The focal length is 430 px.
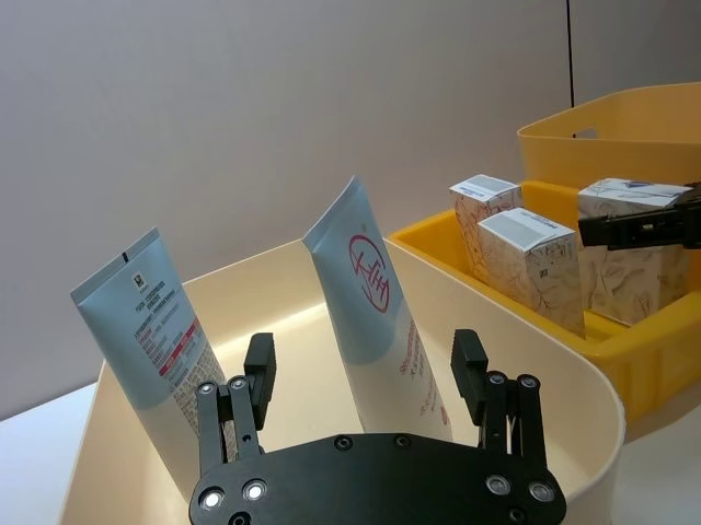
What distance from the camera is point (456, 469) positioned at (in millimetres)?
113

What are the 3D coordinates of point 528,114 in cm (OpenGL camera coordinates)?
(22.9, 19.2, -54.9)

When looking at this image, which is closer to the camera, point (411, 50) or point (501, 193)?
point (501, 193)

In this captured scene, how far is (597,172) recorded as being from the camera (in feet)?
1.25

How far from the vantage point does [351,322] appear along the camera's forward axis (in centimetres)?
18.2

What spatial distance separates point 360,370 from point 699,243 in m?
0.19

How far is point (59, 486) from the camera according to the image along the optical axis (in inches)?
13.18

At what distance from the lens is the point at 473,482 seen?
11.0 centimetres

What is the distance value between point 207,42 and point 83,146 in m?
0.15

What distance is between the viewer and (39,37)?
35.1cm

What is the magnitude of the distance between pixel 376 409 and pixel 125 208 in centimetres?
33.4

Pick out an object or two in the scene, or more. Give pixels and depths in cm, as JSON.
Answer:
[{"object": "red-logo tube", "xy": [378, 295], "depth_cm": 19.7}, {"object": "cream bin", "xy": [569, 373], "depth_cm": 21.2}]

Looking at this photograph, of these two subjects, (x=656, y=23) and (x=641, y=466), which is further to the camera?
(x=656, y=23)

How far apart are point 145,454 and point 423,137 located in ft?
1.37

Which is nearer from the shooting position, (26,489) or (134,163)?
(26,489)

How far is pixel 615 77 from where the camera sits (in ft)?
1.90

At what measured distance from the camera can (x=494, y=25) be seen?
0.49 metres

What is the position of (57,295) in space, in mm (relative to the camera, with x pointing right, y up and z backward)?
(-284, -31, -415)
